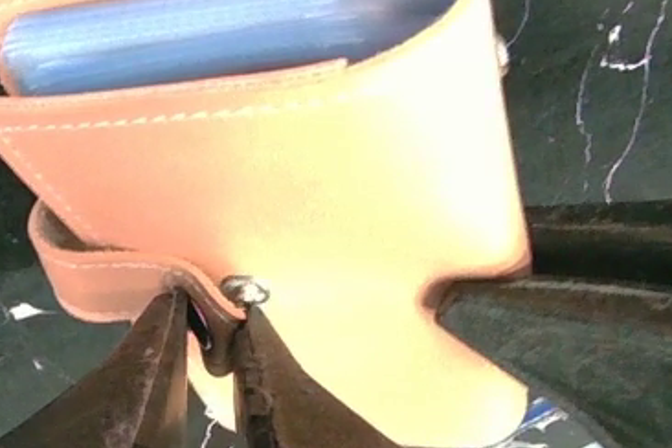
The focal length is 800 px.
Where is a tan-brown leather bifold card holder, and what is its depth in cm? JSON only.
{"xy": [248, 131], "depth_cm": 10.7}
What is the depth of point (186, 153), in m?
0.112
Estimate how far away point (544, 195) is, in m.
0.213
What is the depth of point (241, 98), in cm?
10.3
